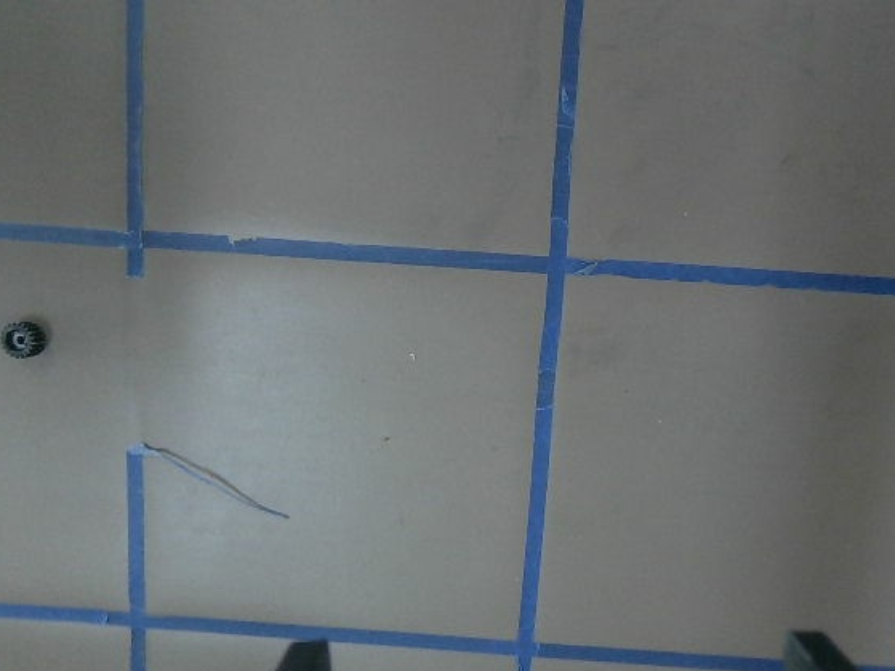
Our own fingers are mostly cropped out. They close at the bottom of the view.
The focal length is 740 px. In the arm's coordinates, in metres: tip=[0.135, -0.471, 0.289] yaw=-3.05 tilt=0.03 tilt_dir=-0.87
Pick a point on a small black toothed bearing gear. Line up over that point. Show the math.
Small black toothed bearing gear: at (23, 340)
Where the gripper would land: (528, 440)
Error right in the picture: about -0.298 m
Error up in the picture: about 0.067 m
Picture right, in the arm's axes = (cos(yaw), sin(yaw)) = (cos(-3.05), sin(-3.05)) = (-0.996, -0.091)
Picture up, in the arm's axes = (-sin(yaw), cos(yaw)) = (0.091, -0.996)
Move = error right * picture right + error up * picture up = -0.298 * (-0.996, -0.091) + 0.067 * (0.091, -0.996) = (0.303, -0.040) m
New position = tip + move = (0.135, -0.471) + (0.303, -0.040) = (0.438, -0.511) m
Length of the move = sqrt(0.303^2 + (-0.040)^2) = 0.306 m
Already lined up (within 0.02 m)? 0.306 >= 0.02, so no
